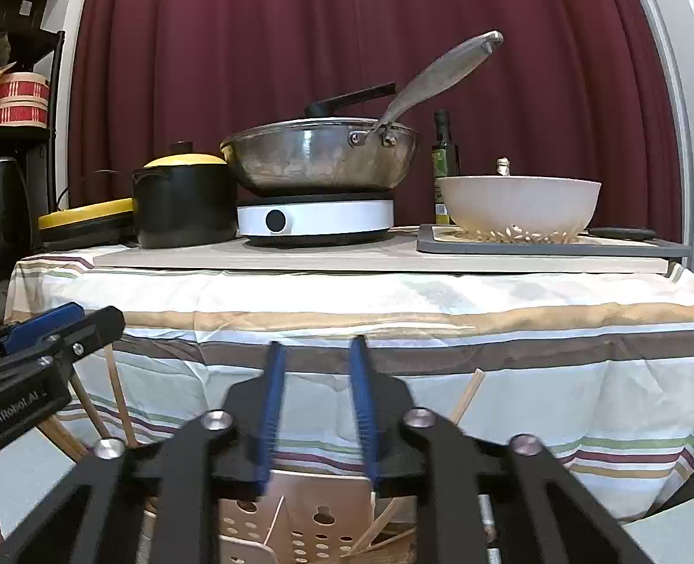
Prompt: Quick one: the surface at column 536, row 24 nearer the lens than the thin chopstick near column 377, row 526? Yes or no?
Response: No.

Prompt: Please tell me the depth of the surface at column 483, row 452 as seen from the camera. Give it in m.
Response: 0.076 m.

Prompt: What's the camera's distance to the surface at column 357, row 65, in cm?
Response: 75.3 cm.

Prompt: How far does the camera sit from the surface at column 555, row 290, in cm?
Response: 31.5 cm.

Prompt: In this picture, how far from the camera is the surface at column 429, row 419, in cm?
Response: 8.2 cm.

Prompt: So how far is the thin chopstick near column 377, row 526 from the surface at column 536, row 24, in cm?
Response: 100.4 cm.

